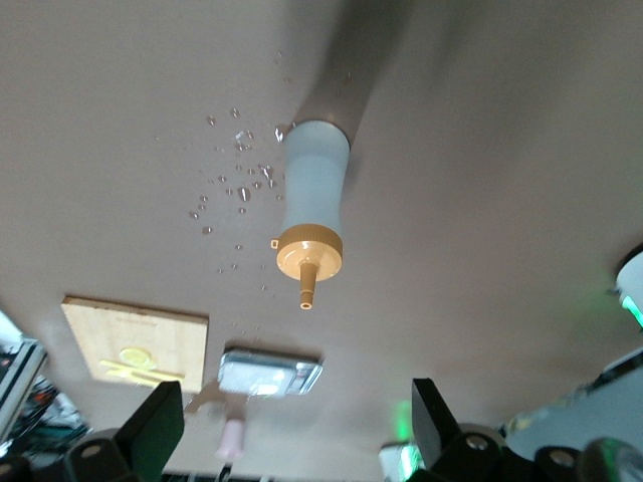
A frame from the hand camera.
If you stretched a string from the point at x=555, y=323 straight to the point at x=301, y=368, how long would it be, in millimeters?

478

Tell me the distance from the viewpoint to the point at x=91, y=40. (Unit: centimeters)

34.0

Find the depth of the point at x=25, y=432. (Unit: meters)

1.088

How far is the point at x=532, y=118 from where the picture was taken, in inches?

15.3

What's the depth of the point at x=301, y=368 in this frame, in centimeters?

78.7

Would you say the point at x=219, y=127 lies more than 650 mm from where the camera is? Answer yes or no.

no

